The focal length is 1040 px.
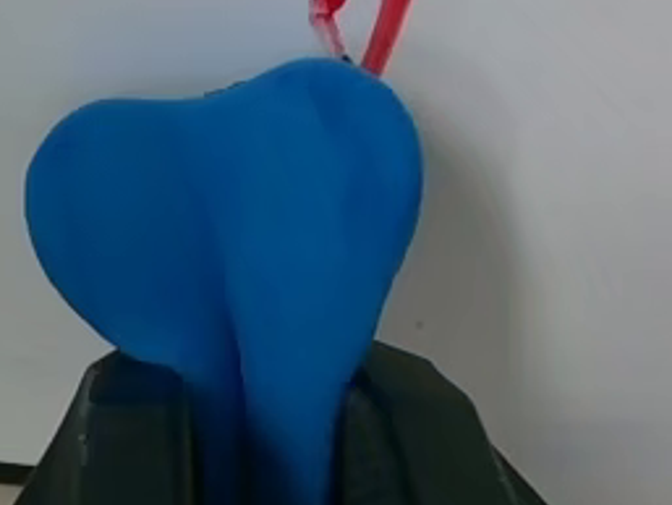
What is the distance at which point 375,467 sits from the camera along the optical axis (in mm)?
76

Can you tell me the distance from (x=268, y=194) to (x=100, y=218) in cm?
1.4

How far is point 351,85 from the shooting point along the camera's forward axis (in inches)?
3.74

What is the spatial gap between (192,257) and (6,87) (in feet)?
0.120

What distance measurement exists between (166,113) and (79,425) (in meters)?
0.029

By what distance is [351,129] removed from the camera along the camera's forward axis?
9.2cm

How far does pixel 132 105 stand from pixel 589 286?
57 millimetres

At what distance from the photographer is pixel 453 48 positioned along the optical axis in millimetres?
107

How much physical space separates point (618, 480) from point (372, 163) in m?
0.061

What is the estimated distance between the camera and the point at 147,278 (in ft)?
0.283

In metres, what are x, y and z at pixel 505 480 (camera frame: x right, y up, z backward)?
(0.011, -0.016, -0.075)

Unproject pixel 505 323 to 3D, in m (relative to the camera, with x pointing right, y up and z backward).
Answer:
(0.019, -0.008, -0.122)

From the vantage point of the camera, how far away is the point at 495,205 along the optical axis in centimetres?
11.6

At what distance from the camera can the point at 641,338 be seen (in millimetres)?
123

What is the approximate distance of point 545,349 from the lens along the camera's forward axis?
12.4 centimetres

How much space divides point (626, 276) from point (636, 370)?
0.012 metres

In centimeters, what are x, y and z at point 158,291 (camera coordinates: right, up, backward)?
(-1.5, -0.3, -8.6)

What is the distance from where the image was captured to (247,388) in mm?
86
